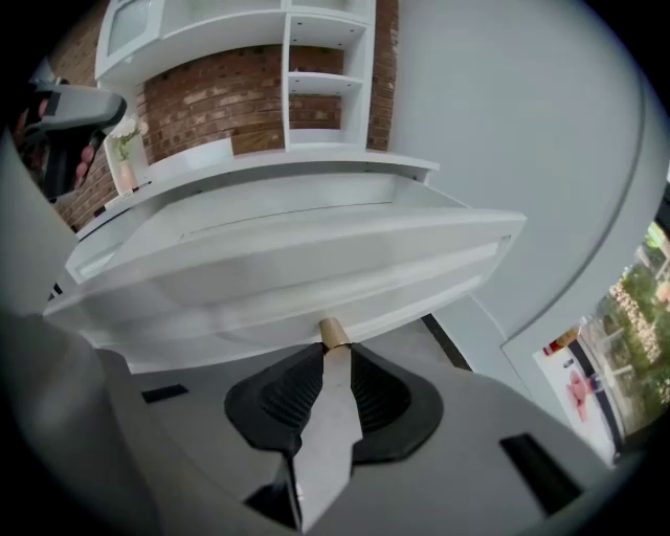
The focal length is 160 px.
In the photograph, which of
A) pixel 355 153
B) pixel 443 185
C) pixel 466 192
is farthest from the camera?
pixel 443 185

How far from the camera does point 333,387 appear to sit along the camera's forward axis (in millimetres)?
583

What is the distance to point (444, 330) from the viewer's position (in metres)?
0.712

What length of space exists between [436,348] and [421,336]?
106 mm

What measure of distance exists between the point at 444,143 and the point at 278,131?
2.087 feet

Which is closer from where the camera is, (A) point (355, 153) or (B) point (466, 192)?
(A) point (355, 153)

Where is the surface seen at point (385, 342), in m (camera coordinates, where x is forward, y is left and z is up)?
(0.750, -0.253, -0.392)

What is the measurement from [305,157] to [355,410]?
83.9 centimetres

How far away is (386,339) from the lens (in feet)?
2.494

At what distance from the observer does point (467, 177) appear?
1.414ft

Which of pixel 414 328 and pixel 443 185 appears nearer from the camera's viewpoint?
pixel 443 185

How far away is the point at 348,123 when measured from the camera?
1.752 feet

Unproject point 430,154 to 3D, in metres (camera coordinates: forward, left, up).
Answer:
(0.543, -0.409, 0.489)

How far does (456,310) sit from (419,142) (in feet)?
2.660

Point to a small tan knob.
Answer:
(333, 332)

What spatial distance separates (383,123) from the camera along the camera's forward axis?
0.711 meters

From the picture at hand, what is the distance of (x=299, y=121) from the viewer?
0.612 meters

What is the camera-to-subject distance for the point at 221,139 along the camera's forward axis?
49.0 centimetres
